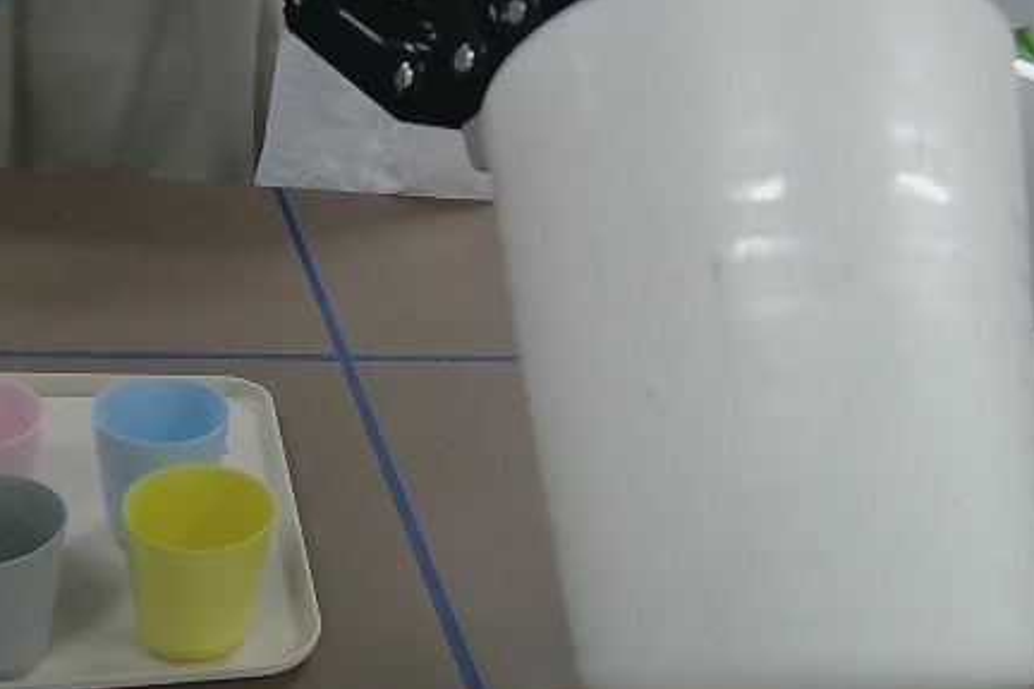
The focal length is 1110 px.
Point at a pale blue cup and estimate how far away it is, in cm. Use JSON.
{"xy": [154, 424], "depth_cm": 66.3}
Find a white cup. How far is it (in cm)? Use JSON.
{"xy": [755, 156], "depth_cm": 13.3}
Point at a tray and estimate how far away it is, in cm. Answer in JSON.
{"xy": [96, 651], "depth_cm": 57.9}
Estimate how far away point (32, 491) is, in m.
0.558
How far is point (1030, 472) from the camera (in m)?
0.144
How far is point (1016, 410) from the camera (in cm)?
14.2
